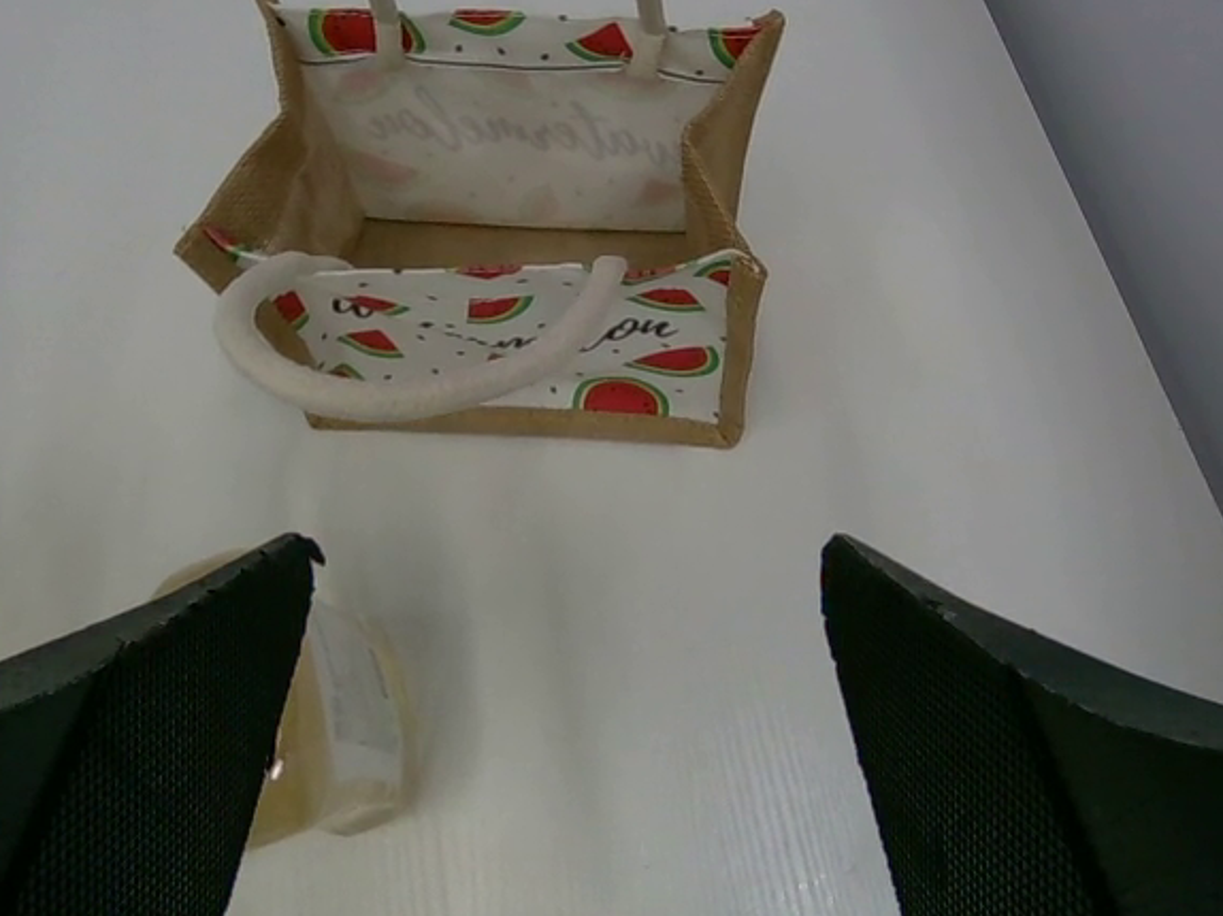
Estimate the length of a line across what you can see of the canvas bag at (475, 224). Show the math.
Real size: about 19.2 cm
Edge pixels: (466, 432), (486, 10)
Size in the image = sqrt((486 - 466)^2 + (432 - 10)^2) = 422 px
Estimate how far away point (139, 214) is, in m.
0.491
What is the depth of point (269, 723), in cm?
12.9
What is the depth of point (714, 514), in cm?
40.9
